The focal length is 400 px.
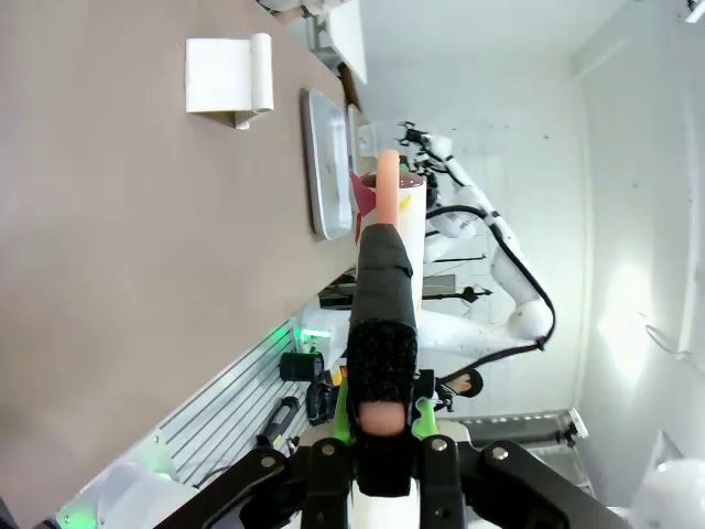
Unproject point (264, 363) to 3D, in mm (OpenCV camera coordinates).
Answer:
(-216, 227, 947)

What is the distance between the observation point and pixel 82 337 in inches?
10.99

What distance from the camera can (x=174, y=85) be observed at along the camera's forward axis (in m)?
0.41

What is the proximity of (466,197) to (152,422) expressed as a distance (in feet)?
3.47

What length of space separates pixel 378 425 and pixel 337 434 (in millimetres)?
12

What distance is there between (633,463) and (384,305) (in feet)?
11.43

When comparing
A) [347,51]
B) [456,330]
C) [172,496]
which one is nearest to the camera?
[172,496]

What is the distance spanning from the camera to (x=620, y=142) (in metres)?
2.76

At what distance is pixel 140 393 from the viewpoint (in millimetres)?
343

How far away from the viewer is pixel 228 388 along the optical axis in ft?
2.53

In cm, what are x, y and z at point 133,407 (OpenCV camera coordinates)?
(-21.1, 13.2, 33.0)

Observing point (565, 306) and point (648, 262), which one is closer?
point (648, 262)

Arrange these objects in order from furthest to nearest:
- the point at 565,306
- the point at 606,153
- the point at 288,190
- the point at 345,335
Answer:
the point at 565,306
the point at 606,153
the point at 345,335
the point at 288,190

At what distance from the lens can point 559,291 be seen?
3870mm

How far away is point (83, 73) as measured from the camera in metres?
0.27

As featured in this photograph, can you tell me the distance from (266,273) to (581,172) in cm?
402.1

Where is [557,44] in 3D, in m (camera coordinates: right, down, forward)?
(2.072, -2.282, 3.219)

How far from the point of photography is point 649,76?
209.2cm

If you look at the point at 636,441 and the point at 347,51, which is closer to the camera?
the point at 347,51

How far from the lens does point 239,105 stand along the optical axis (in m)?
0.46

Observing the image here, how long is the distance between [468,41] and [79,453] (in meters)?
4.35

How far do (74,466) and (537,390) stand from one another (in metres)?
4.66

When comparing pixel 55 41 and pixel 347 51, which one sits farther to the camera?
pixel 347 51
